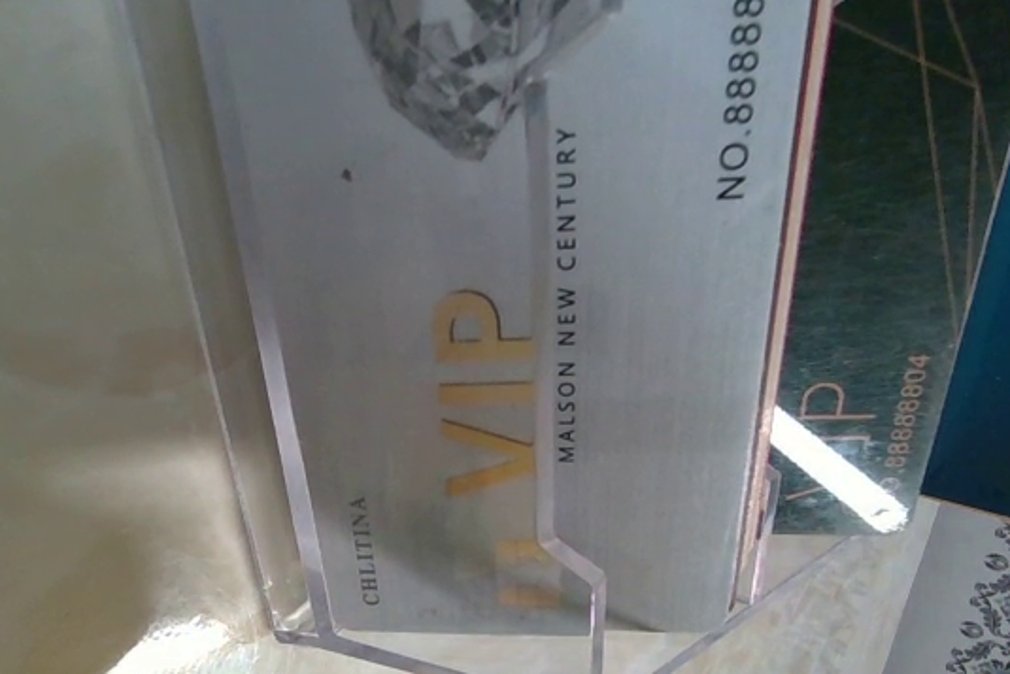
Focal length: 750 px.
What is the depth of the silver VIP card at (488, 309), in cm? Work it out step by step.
Actual size ≈ 6.0 cm
Edge pixels: (253, 309), (784, 309)
Size in pixels = 784 - 253 = 531 px
Distance from the camera = focal length × actual size / size in pixels = 750 × 6.0 / 531 = 8.5 cm
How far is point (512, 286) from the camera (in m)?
0.084
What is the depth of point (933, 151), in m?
0.084
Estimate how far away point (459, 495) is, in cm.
9.6
